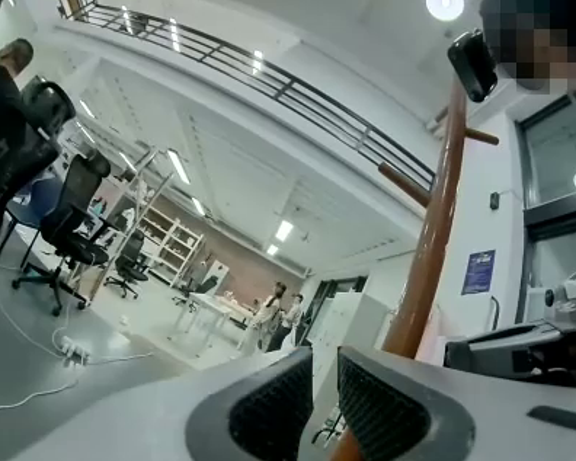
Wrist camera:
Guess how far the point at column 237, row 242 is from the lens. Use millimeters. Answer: Approximately 6199 millimeters.
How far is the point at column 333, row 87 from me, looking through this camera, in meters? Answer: Approximately 3.220 meters.
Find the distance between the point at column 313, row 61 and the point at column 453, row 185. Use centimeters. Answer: Approximately 432.2 centimeters.
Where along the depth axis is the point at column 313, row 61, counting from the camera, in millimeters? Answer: Approximately 3370 millimeters.
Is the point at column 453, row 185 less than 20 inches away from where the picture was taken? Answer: Yes.
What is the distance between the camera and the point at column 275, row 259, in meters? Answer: Approximately 6.212 meters.
